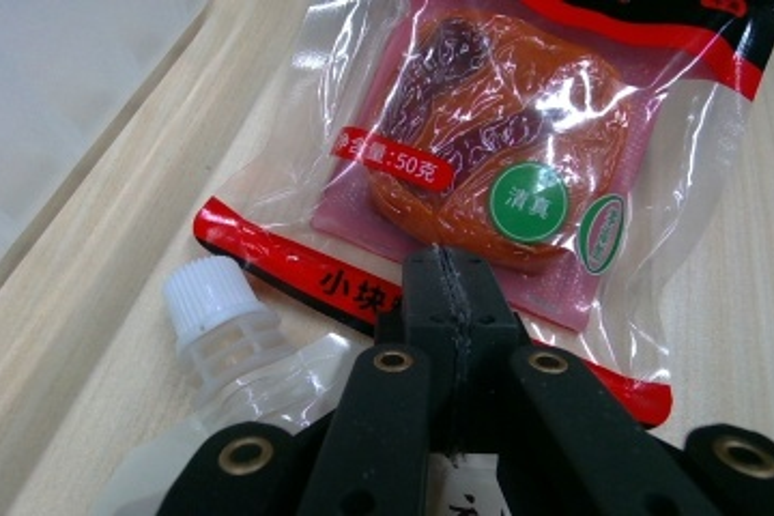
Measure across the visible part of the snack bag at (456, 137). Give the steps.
Actual span ≈ 13.5 cm
Endpoints: (271, 84), (709, 210)
Apparent span = sqrt((709 - 271)^2 + (210 - 84)^2) = 456 px
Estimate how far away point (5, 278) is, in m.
0.110
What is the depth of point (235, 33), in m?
0.151
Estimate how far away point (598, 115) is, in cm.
10.9
